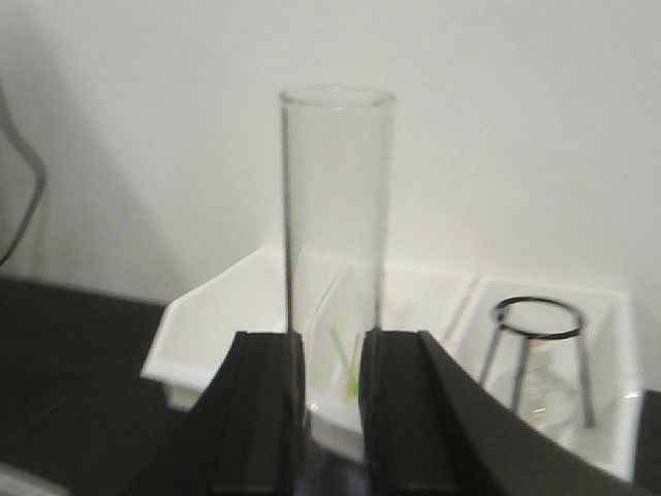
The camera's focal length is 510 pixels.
In the real scene, point column 628, row 117 and point column 134, row 411 are separated by 63.5 cm, point to point.
In the real scene, point column 239, row 218 and point column 148, row 284 are separated by 23.4 cm, point to point.
In the real scene, point column 277, row 135 and point column 620, row 300 are separated by 46.0 cm, point to point.
The scene depth at point column 28, row 462 is 54.0 cm.
From where the picture was taken, point column 134, row 411 is about 61.6 cm away.
